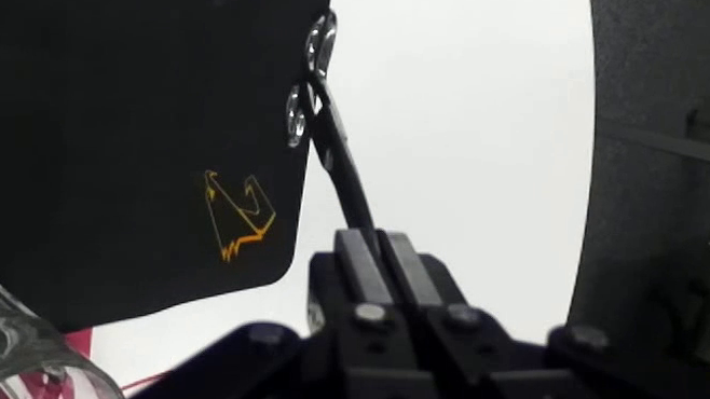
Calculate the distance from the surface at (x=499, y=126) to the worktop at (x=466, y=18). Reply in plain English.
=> ~105 millimetres
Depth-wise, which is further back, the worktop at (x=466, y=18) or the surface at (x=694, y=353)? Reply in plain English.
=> The surface at (x=694, y=353) sits farther back.
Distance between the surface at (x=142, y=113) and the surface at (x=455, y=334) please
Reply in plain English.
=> Roughly 280 millimetres in a straight line.
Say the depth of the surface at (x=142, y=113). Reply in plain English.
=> I'd say 371 millimetres.
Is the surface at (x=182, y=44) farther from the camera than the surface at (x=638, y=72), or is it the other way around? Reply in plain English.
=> The surface at (x=638, y=72) lies farther out.
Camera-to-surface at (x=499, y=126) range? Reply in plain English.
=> The surface at (x=499, y=126) sits about 607 millimetres away.
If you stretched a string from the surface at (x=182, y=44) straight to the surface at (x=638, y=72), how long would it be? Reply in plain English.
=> They're about 2166 millimetres apart.
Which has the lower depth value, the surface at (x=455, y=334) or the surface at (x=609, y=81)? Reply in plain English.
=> The nearer one is the surface at (x=455, y=334).
